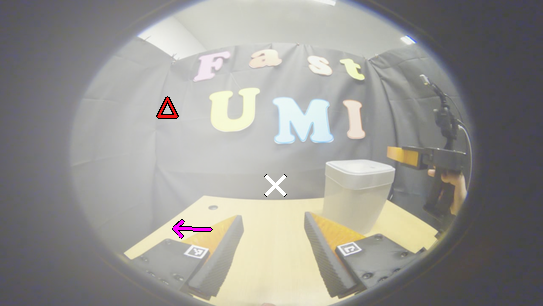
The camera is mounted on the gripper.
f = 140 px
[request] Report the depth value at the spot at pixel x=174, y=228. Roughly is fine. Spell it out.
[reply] forty-one centimetres
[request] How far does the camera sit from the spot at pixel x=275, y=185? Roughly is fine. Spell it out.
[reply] eighty-two centimetres
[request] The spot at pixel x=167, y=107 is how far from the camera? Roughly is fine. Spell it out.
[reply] seventy-four centimetres
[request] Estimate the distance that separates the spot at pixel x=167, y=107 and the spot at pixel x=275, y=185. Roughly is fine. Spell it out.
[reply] one hundred two centimetres
